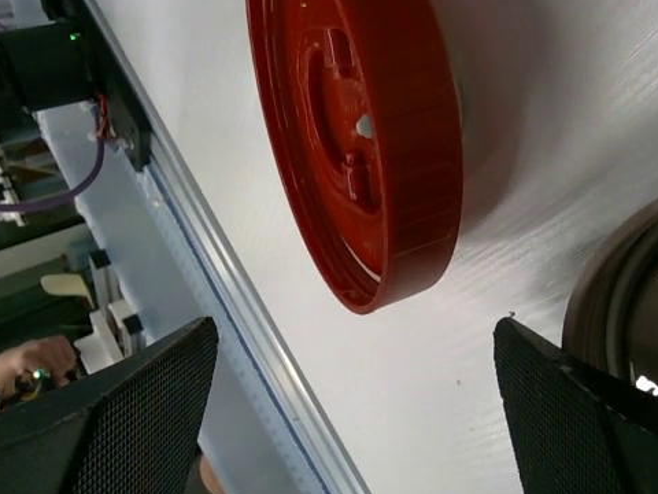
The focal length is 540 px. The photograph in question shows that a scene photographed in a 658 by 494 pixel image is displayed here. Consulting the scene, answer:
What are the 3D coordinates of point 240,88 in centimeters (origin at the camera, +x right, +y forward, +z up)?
(-4.3, 26.8, 7.8)

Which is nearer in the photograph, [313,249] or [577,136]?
[577,136]

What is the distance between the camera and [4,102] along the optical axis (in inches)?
16.33

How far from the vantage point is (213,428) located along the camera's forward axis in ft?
2.269

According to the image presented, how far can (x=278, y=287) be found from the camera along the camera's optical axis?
32.7cm

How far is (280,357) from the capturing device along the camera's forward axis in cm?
37.4

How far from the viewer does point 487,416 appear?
196mm

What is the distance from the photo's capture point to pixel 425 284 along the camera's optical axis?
14.3cm

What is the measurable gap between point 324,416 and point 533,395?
0.831 feet

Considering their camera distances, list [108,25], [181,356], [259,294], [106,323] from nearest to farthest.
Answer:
[181,356], [259,294], [108,25], [106,323]

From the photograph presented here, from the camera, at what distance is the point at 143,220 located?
57.0 cm

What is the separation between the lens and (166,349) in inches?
4.66

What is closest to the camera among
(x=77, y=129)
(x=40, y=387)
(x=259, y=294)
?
(x=259, y=294)

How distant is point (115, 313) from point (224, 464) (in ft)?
1.031

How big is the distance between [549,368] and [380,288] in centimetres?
4.6

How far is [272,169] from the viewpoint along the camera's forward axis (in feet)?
0.894

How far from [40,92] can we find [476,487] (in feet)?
1.384

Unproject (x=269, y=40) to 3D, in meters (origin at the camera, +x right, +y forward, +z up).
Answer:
(-0.021, 0.196, 0.074)

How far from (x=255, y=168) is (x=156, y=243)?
30.4cm

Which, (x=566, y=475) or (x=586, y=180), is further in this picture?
(x=586, y=180)

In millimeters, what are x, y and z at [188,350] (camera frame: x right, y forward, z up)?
(-32, 125, -24)

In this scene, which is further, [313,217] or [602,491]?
[313,217]

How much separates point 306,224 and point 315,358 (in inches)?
5.32
